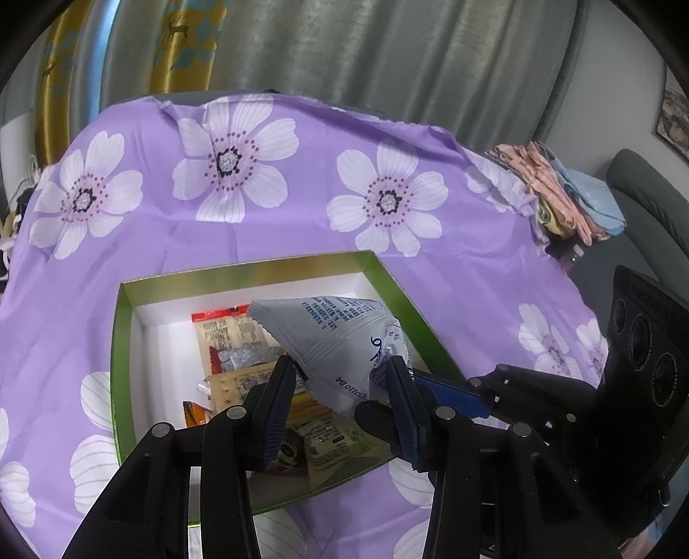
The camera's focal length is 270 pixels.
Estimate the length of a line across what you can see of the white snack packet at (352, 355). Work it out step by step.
True size: about 5.4 cm
Endpoints: (307, 298), (385, 397)
Apparent size = sqrt((385 - 307)^2 + (397 - 298)^2) = 126 px
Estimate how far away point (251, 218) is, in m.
0.427
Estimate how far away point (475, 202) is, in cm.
48.4
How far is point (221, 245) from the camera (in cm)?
34.0
